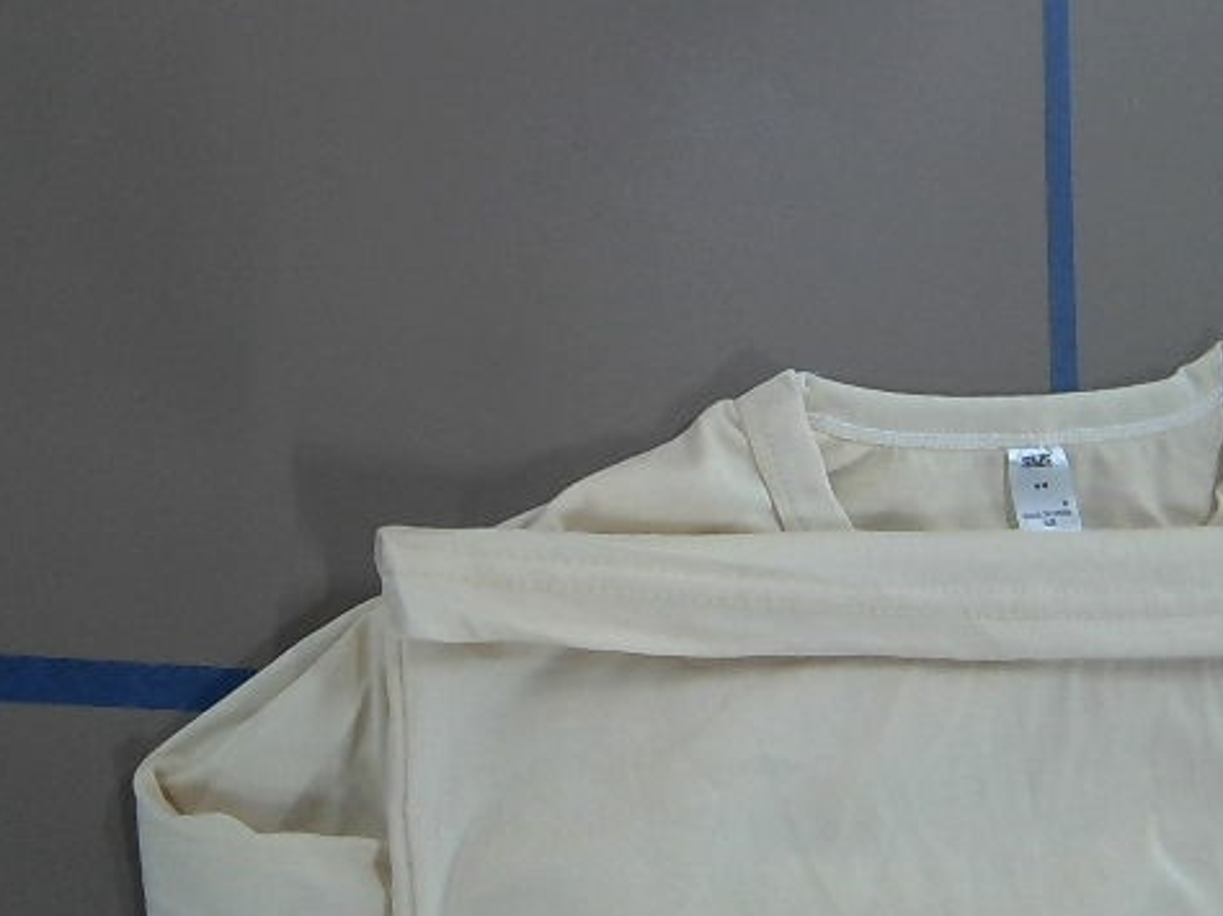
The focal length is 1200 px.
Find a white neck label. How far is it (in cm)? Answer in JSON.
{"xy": [1038, 470], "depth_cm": 35.3}
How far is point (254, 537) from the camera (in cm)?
28.6
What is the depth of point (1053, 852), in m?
0.325
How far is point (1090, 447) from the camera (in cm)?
36.1
